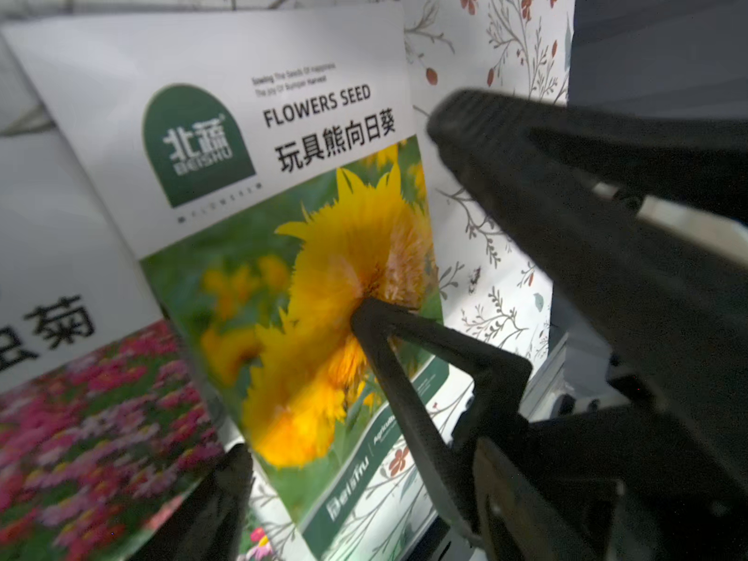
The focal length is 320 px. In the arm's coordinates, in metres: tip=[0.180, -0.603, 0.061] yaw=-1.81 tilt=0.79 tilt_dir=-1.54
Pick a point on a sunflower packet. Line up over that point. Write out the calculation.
Sunflower packet: at (321, 300)
Where the gripper would land: (299, 408)
Error right in the picture ≈ 0.012 m
Error up in the picture ≈ 0.037 m
Picture right, in the arm's axes = (cos(yaw), sin(yaw)) = (cos(-1.81), sin(-1.81)) = (-0.237, -0.972)
Picture up, in the arm's axes = (-sin(yaw), cos(yaw)) = (0.972, -0.237)
Move = error right × picture right + error up × picture up = 0.012 × (-0.237, -0.972) + 0.037 × (0.972, -0.237) = (0.033, -0.020) m
Goal = tip + move = (0.180, -0.603) + (0.033, -0.020) = (0.213, -0.623) m
Length of the move = √(0.033² + (-0.020)²) = 0.039 m
Lined up before moving (within 0.02 m)? 0.039 ≥ 0.02, so no
